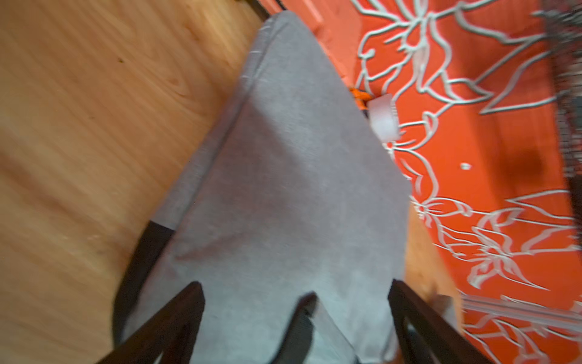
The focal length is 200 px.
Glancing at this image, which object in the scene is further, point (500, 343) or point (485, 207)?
point (500, 343)

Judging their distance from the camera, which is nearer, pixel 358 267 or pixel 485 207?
pixel 358 267

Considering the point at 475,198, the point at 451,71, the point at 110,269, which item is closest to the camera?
the point at 110,269

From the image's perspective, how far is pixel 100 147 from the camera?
0.484 ft

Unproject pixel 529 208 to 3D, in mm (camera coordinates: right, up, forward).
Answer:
(554, -71, 475)

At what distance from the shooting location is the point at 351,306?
0.21 meters

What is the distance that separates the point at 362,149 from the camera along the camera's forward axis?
0.27 meters

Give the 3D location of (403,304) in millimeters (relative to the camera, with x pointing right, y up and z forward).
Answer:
(45, -49, 84)

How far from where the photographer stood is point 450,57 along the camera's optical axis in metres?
0.38

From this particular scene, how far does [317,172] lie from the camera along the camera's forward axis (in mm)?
206

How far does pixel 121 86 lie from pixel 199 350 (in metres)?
0.19

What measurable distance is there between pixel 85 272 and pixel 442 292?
2.624 ft

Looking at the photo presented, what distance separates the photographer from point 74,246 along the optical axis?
130 mm

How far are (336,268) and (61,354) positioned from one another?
19.8 centimetres

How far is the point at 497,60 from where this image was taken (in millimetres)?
352

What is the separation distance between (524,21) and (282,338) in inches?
20.69

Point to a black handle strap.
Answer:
(301,318)

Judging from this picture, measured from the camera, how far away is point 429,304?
52.0cm

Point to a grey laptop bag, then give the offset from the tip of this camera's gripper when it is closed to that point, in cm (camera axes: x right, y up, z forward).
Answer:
(282, 189), offset (-0.9, 4.0, 8.4)
